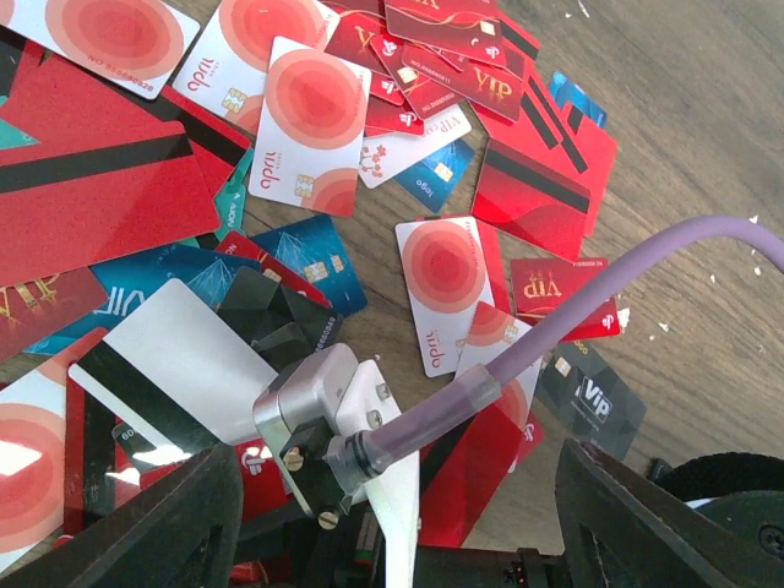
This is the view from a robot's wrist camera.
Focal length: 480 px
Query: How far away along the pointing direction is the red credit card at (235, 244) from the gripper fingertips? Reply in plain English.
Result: Measured along the approach axis, the fingertips are short of the red credit card at (235, 244) by 139mm.
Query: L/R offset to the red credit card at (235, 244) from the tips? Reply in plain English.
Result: The horizontal offset in the image from the tool tip to the red credit card at (235, 244) is 75mm left.
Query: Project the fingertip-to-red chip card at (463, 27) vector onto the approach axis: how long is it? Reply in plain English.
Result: Along where the gripper points, the separation between its tips and the red chip card at (463, 27) is 272mm.
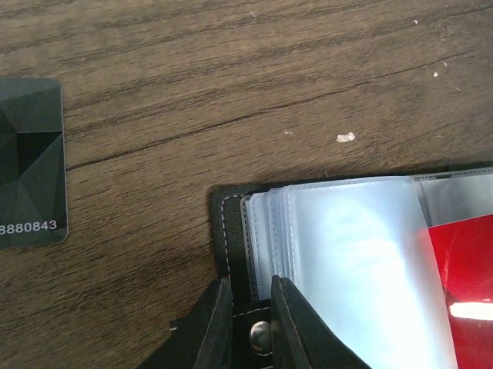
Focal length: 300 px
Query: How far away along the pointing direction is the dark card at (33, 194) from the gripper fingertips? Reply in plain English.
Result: Measured along the approach axis, the fingertips are short of the dark card at (33, 194) by 11mm.
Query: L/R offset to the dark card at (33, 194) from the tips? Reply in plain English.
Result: The horizontal offset in the image from the tool tip to the dark card at (33, 194) is 68mm left.
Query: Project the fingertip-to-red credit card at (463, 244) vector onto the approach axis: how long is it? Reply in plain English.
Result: Along where the gripper points, the separation between its tips and the red credit card at (463, 244) is 16mm.
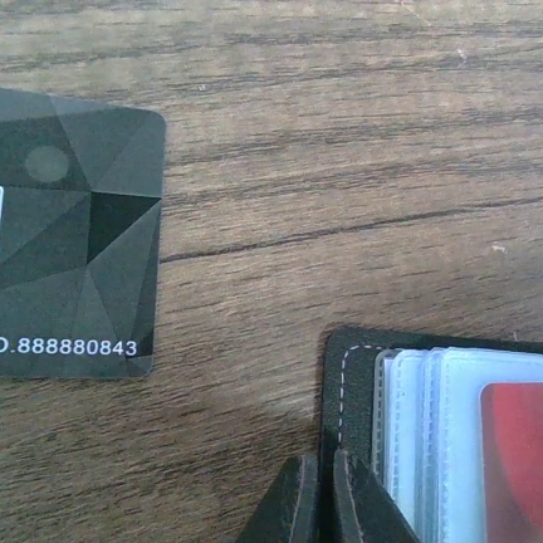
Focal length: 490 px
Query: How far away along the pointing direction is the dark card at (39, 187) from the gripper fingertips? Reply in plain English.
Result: Measured along the approach axis, the fingertips are short of the dark card at (39, 187) by 20mm.
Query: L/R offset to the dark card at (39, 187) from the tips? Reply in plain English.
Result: The horizontal offset in the image from the tool tip to the dark card at (39, 187) is 54mm left.
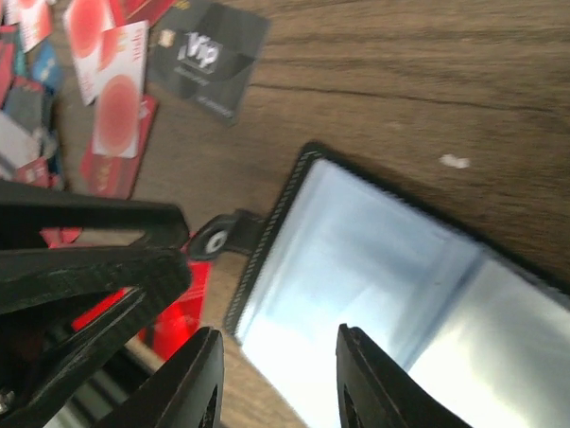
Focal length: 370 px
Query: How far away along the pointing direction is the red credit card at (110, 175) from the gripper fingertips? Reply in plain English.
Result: Measured along the approach axis, the fingertips are short of the red credit card at (110, 175) by 172mm.
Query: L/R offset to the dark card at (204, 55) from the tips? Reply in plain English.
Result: The horizontal offset in the image from the tool tip to the dark card at (204, 55) is 41mm left.
